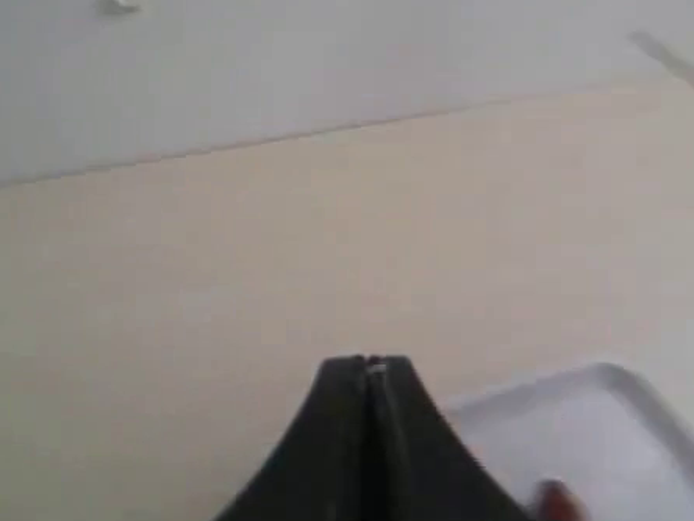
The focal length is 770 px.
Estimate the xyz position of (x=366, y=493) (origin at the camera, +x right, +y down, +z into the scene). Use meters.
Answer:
(0.002, 0.029, 0.098)

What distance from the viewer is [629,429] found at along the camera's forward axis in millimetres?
452

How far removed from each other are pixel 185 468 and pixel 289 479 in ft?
1.096

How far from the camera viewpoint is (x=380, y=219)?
544 mm

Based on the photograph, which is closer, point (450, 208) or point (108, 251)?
point (108, 251)

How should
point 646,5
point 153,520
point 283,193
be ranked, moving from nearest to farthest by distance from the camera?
point 153,520 < point 283,193 < point 646,5

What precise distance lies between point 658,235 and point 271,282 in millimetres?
304

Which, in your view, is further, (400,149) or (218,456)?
(400,149)

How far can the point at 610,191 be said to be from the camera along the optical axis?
0.614 meters

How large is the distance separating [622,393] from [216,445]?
0.242 metres

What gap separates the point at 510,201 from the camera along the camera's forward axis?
1.918 ft

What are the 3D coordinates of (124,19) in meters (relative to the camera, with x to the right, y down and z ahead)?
(-0.132, -0.143, 0.451)

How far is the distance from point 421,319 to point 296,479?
0.408 meters

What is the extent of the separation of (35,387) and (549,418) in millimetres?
283

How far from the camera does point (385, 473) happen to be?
8.8 centimetres

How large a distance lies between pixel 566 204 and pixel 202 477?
0.347m

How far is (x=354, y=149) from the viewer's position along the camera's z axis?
1.945 feet

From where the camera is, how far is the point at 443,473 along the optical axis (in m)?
0.084

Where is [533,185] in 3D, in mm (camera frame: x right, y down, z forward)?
(148, -59, 603)

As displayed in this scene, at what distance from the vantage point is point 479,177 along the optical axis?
59.8cm

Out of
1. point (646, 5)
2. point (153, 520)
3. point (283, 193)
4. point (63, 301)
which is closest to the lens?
point (153, 520)

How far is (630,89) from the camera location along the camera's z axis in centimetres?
73.3

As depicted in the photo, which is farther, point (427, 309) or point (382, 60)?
point (382, 60)
